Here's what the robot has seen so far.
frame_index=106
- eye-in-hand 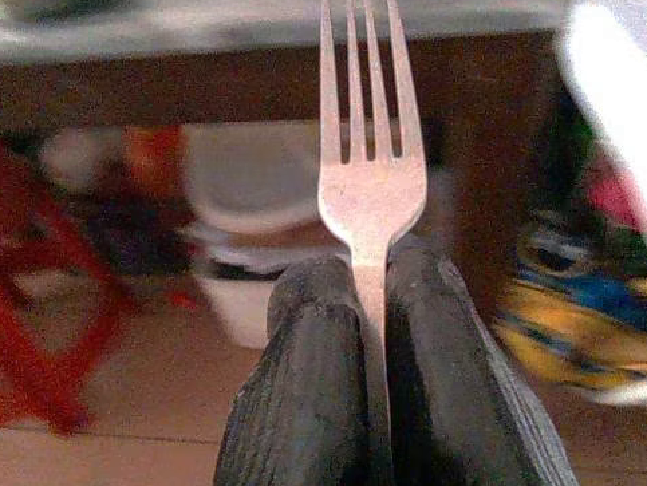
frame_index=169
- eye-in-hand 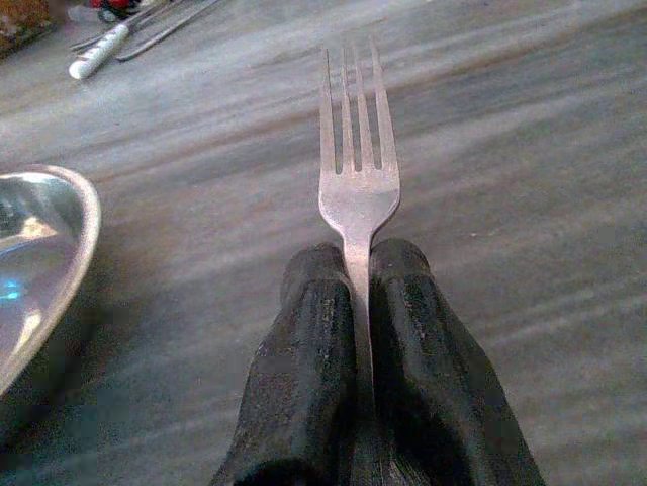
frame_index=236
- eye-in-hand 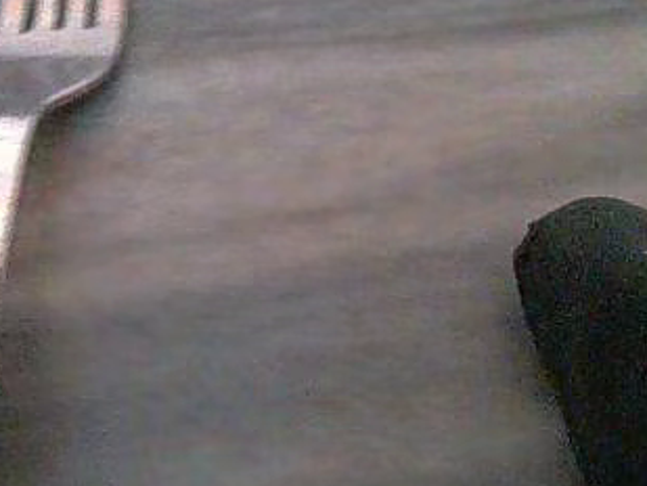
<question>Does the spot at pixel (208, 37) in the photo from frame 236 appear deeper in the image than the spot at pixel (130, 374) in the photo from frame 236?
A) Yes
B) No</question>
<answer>A</answer>
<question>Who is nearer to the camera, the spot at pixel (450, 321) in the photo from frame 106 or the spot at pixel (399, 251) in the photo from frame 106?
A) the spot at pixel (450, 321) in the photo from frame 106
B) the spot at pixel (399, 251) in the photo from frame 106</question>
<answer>A</answer>
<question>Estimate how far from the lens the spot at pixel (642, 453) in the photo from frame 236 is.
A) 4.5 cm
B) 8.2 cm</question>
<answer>B</answer>
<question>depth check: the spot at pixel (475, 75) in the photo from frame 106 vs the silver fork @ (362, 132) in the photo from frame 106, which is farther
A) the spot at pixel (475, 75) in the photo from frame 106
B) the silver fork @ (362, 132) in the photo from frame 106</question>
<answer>A</answer>
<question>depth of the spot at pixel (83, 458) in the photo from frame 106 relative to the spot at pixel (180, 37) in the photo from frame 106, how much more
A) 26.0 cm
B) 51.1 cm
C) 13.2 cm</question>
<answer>B</answer>
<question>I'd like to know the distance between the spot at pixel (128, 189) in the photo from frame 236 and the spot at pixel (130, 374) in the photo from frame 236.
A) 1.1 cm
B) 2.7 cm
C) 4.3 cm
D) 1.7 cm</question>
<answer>B</answer>
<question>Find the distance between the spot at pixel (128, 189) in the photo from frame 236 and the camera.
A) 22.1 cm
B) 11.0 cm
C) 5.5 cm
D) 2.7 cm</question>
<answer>B</answer>
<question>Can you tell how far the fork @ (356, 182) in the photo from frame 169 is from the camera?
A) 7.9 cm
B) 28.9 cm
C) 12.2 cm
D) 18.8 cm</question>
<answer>C</answer>
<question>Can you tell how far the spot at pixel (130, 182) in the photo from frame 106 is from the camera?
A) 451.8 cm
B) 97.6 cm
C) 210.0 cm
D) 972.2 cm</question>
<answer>B</answer>
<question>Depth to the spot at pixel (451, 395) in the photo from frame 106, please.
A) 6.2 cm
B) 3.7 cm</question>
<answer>A</answer>
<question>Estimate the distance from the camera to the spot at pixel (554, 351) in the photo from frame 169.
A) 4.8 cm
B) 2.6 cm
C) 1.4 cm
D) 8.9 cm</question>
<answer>D</answer>
